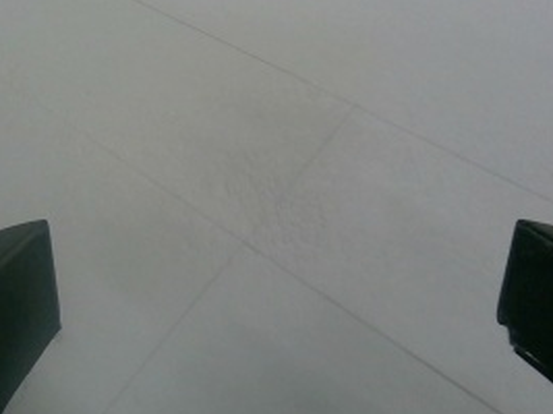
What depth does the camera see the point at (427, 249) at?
0.192 metres
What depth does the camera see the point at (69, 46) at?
0.250 metres
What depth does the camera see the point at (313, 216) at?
0.198 metres
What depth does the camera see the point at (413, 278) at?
0.186 metres
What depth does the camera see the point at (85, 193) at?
0.202 metres
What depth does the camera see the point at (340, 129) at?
0.222 metres
